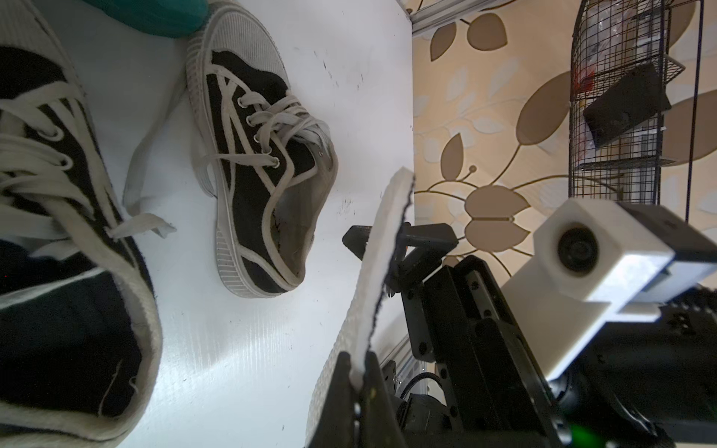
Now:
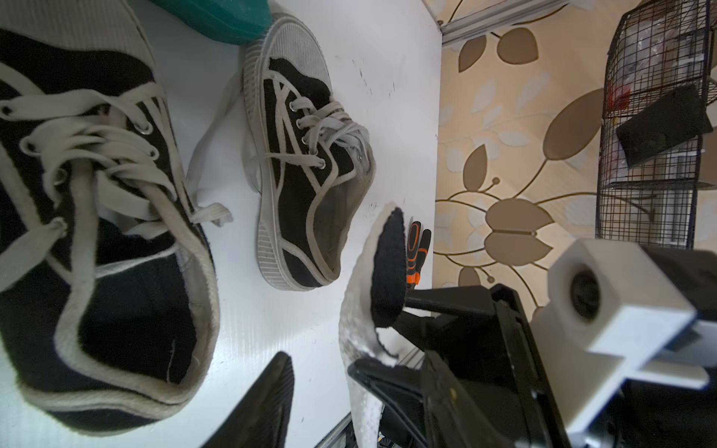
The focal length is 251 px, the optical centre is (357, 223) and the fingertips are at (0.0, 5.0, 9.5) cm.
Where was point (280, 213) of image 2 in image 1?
[235, 217]
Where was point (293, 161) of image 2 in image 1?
[243, 161]
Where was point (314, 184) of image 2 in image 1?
[268, 185]
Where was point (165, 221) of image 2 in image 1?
[74, 239]
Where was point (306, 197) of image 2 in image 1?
[260, 199]
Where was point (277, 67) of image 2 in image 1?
[221, 61]
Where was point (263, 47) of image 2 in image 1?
[204, 39]
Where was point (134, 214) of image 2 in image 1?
[34, 234]
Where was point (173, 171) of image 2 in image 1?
[93, 180]
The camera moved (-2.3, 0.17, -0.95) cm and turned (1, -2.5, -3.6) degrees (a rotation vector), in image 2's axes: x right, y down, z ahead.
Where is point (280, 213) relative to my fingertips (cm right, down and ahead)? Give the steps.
Same point in image 1: (235, 217)
Lens distortion: small
With the camera's turn undone = (235, 217) rotated by (-1, 2.5, 3.6) degrees = (249, 214)
Parallax in x = 249 - 280 = -31 px
Pixels from centre = 249 - 357 = -108 px
Depth = (focal length × move right - pixels from centre × move ahead) / parallax = (251 × (-2.3) - (-108) × (-0.95)) / (-31) = (-577.3 - 102.6) / (-31) = -679.9 / (-31) = 21.9 cm
Right of the camera = (x - centre x) × depth / focal length = (280 - 357) × 21.9 / 251 = -6.7 cm
Down from the camera = (y - centre y) × depth / focal length = (213 - 223) × 21.9 / 251 = -0.9 cm
From the fingertips = (right, down, depth) - fingertips = (-6.7, -0.9, 21.9) - (0.0, 5.0, 9.5) = (-6.7, -5.9, 12.4) cm
If I closed now, would that point be between the fingertips? no
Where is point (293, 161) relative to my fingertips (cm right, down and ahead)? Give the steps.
Same point in image 1: (243, 161)
Lens distortion: small
With the camera's turn undone = (243, 161) rotated by (-1, 2.5, 3.6) degrees = (260, 160)
Parallax in x = 260 - 293 = -33 px
Pixels from centre = 260 - 357 = -97 px
Depth = (focal length × move right - pixels from centre × move ahead) / parallax = (251 × (-2.3) - (-97) × (-0.95)) / (-33) = (-577.3 - 92.15) / (-33) = -669.45 / (-33) = 20.3 cm
Right of the camera ≈ -5.2 cm
Down from the camera ≈ -4.7 cm
From the fingertips = (right, down, depth) - fingertips = (-5.2, -4.7, 20.3) - (0.0, 5.0, 9.5) = (-5.2, -9.7, 10.8) cm
If I closed now, would that point be between the fingertips? no
